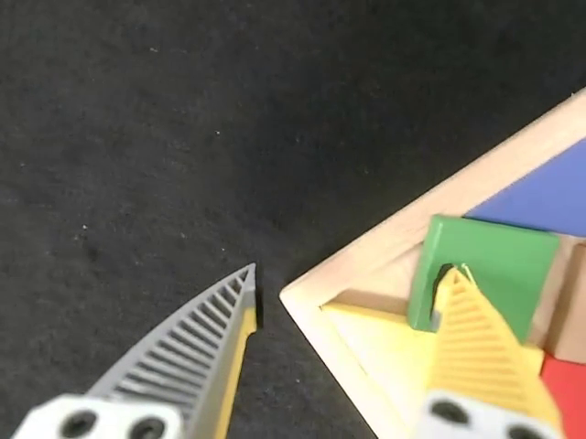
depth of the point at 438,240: 123 millimetres.
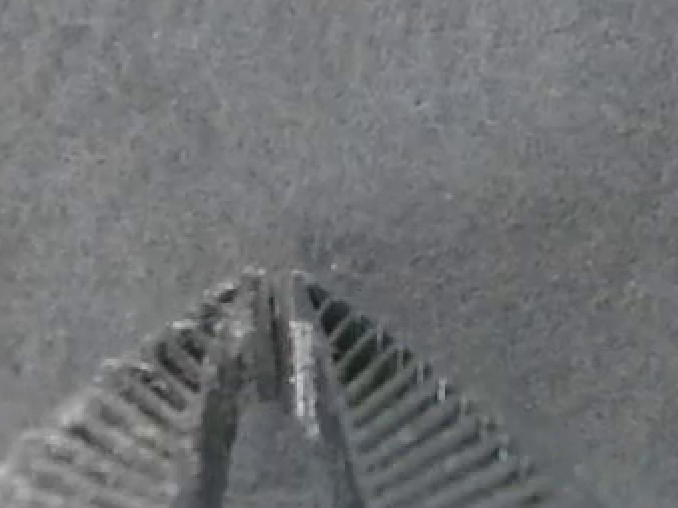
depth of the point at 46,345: 130 millimetres.
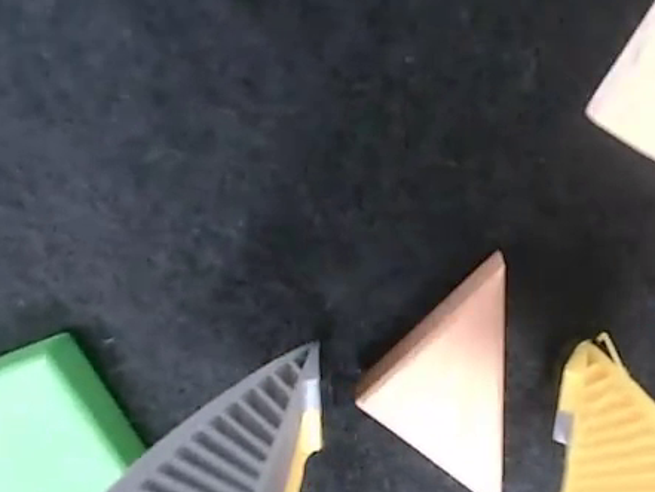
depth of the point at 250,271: 116 millimetres.
